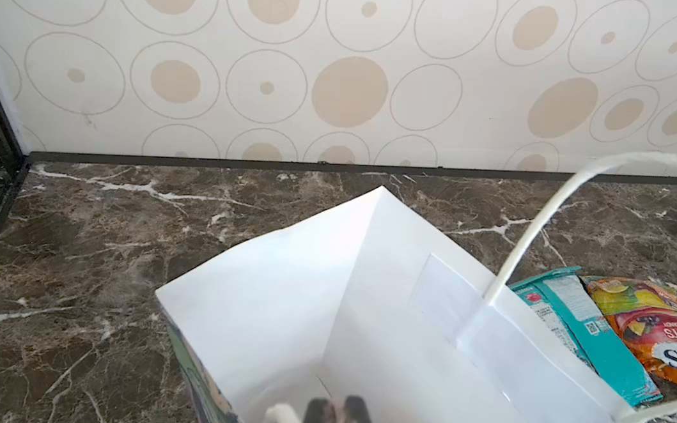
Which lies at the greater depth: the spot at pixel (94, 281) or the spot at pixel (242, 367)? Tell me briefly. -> Probably the spot at pixel (94, 281).
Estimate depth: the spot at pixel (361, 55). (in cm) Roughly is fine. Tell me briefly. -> Somewhere near 53 cm.
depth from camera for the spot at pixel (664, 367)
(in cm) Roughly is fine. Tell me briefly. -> Roughly 47 cm.
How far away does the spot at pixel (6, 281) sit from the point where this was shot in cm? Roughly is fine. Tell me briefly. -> Depth: 43 cm.
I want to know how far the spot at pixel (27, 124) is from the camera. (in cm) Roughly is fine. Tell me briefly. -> It's about 53 cm away.
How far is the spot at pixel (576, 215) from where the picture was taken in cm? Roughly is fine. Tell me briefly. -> Maybe 65 cm.
